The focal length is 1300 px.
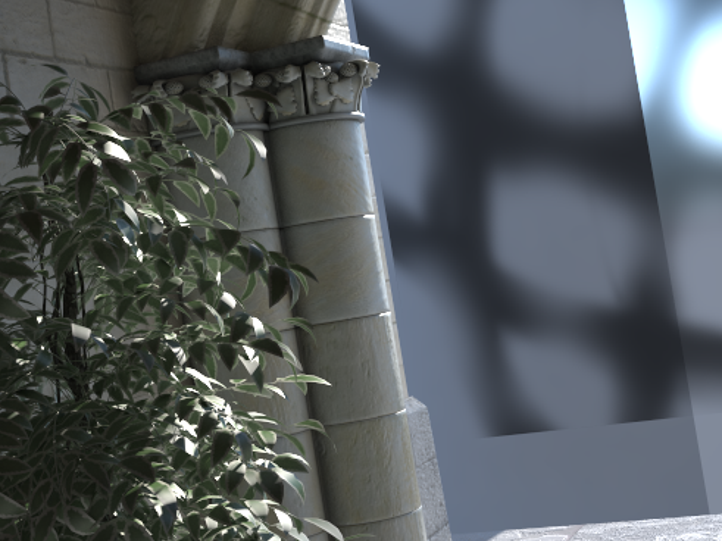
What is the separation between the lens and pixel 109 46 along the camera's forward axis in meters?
2.84

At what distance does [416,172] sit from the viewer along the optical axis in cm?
469

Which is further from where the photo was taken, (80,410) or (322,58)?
(322,58)

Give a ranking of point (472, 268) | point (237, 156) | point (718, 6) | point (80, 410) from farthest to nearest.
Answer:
point (472, 268) > point (718, 6) > point (237, 156) > point (80, 410)

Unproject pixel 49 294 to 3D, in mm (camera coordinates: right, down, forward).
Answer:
(-603, 47, 2508)

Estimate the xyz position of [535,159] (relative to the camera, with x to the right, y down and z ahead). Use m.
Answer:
(0.60, -0.38, 4.52)

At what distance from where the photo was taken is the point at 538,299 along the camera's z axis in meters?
4.54

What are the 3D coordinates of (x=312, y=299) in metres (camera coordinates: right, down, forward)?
(-0.11, 0.07, 2.96)

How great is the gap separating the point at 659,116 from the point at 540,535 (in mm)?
2049

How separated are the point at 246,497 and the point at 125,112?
0.64m

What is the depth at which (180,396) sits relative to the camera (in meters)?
1.84

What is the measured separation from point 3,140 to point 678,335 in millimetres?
2814

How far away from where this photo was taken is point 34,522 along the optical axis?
1.61 m

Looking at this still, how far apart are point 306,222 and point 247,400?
0.42 meters

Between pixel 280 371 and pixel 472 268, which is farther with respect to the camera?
pixel 472 268

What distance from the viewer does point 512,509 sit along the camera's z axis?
356 inches

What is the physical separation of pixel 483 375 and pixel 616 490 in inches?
176

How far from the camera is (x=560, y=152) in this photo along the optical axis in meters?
4.48

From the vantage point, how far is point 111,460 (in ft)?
5.35

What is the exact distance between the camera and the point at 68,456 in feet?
5.44

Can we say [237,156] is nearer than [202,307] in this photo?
No

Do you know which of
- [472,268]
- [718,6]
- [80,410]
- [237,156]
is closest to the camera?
[80,410]

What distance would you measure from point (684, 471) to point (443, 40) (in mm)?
4851
